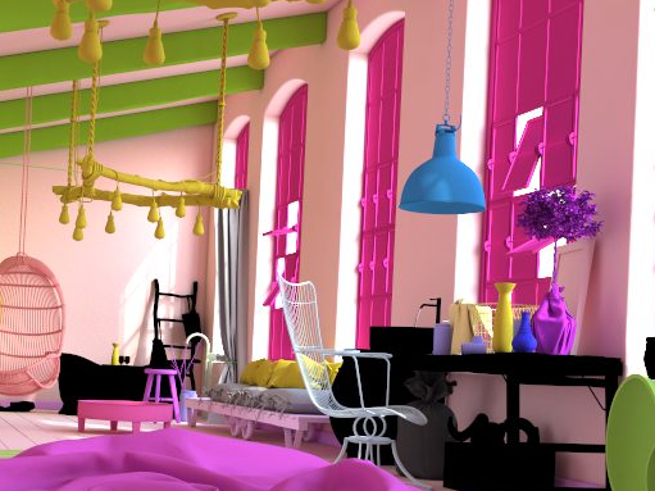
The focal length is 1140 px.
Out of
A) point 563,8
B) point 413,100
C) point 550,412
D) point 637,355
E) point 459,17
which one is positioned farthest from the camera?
point 413,100

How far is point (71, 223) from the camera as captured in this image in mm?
14359

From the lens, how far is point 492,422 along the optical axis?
22.5 feet

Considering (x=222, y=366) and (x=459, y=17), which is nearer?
(x=459, y=17)

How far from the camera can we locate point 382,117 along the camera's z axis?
10.3 meters

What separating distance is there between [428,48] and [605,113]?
2.57 metres

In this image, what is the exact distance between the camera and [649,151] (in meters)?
6.38

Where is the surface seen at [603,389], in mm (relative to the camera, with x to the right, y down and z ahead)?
(1524, 800, 6377)

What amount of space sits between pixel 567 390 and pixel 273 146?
691cm

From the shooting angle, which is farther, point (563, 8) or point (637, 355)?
point (563, 8)

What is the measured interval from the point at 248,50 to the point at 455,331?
4.81 m

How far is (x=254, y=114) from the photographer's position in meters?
13.4

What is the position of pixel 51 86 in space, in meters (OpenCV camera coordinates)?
(-2.87, -1.65, 11.85)

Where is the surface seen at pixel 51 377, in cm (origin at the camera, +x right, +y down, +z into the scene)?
(-258, 123, 1046)

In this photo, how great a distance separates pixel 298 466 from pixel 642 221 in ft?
12.2

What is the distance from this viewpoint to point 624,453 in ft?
19.3

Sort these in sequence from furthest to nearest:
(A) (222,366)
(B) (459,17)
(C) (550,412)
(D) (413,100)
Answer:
(A) (222,366) > (D) (413,100) > (B) (459,17) > (C) (550,412)

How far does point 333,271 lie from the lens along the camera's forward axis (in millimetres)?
10489

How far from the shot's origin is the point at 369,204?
10.4 metres

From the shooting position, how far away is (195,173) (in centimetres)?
1500

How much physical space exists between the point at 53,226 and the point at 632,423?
9.85 metres

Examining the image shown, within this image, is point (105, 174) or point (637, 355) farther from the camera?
point (105, 174)

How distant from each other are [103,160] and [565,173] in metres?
8.46
